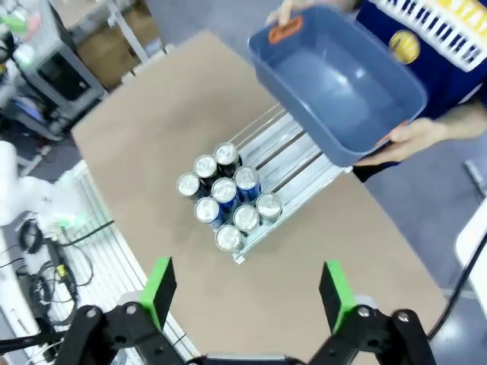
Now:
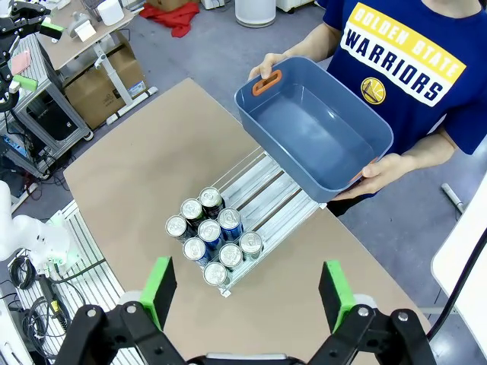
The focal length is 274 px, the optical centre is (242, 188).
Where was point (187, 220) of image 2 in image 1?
[200, 179]
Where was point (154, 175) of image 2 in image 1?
[166, 131]
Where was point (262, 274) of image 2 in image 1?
[280, 241]
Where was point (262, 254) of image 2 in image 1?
[280, 218]
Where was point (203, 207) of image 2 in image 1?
[218, 165]
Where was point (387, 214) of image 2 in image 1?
[409, 185]
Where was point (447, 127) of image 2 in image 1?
[482, 97]
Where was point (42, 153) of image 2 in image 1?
[55, 115]
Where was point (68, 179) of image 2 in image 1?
[76, 137]
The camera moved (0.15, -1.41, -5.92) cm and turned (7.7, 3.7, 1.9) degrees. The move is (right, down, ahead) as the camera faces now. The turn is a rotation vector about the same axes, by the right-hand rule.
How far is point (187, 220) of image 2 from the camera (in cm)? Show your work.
Same point in image 1: (200, 179)
Lens distortion: small
Corrected for the turn = (200, 179) rotated by (-7.7, -3.7, -1.9) degrees = (182, 218)
Parallax in x = 182 - 187 = -5 px, too small to triangulate
Depth by eye: about 65.2 cm
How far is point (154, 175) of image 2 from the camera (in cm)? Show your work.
Same point in image 1: (166, 131)
Lens distortion: small
Corrected for the turn = (166, 131) rotated by (-7.7, -3.7, -1.9) degrees = (147, 171)
Parallax in x = 147 - 154 = -7 px, too small to triangulate
Depth by eye: about 82.7 cm
